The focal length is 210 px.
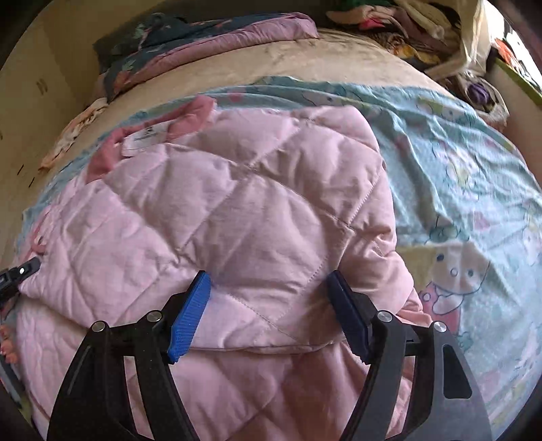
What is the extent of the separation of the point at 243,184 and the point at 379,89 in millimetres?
347

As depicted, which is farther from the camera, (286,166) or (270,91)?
(270,91)

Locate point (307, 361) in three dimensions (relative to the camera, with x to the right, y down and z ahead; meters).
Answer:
(0.019, 0.070, 0.086)

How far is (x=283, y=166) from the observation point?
129 mm

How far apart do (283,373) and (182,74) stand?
88.6 cm

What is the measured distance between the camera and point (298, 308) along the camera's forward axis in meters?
0.096

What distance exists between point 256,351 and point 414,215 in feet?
0.516

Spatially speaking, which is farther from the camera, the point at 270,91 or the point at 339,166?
the point at 270,91

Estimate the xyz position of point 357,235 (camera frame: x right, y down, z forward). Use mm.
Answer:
(47, 7, 103)

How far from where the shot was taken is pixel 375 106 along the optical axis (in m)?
0.226

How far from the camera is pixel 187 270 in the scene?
11.0cm

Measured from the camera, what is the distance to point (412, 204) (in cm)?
15.3

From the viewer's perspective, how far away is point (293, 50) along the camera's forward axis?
52.9 centimetres

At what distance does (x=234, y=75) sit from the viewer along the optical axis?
429mm

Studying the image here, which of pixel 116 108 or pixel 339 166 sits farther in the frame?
pixel 116 108

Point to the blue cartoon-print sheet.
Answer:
(457, 163)

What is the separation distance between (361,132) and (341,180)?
0.063 metres

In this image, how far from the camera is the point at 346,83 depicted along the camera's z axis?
266mm
